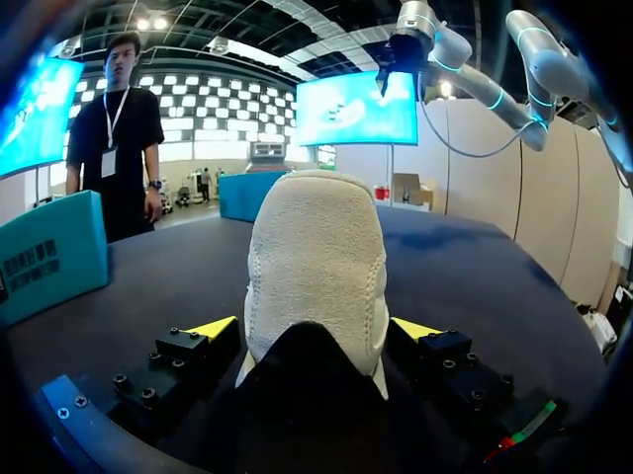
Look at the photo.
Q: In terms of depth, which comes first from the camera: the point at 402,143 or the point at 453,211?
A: The point at 402,143 is closer to the camera.
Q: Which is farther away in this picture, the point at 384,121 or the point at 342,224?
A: The point at 384,121 is further away.
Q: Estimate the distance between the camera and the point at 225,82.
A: Estimated at 5.26 m.
